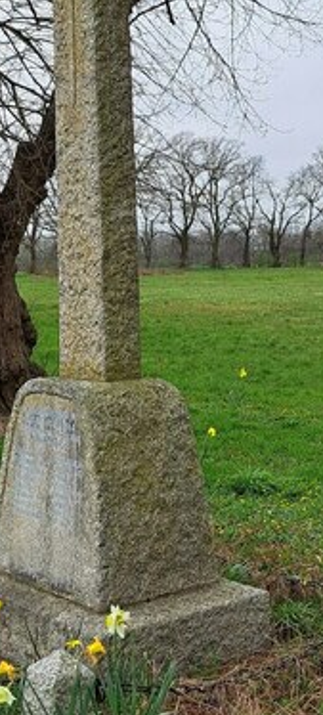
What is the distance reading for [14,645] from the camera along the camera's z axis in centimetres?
419

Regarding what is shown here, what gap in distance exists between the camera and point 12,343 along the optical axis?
10394 millimetres

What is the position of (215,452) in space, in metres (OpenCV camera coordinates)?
(0.48, 0.85, 9.13)

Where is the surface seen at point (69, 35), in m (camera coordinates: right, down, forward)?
(-0.38, -1.34, 4.26)

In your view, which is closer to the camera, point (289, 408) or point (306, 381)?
point (289, 408)

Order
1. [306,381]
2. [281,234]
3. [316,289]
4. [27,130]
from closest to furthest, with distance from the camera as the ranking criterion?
[27,130] → [306,381] → [316,289] → [281,234]

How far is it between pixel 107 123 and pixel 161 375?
949 cm

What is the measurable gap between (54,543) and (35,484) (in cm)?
28

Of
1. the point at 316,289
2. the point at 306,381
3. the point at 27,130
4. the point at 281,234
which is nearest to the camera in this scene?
the point at 27,130

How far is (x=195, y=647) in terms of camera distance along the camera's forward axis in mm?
4043

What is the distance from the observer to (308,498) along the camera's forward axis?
7.40 m

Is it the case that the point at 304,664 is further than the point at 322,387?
No

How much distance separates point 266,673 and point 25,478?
130 cm

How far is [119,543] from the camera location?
396cm

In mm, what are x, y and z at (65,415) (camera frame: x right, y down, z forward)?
(-387, 237, 4122)

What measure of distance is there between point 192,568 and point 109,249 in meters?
1.37

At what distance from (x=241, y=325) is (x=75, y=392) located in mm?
18471

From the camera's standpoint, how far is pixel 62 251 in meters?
4.34

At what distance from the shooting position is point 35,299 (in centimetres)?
3104

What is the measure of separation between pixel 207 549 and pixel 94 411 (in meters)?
0.82

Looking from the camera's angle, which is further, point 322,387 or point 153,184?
point 322,387

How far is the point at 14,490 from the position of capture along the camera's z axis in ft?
14.6

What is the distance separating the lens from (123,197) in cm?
420
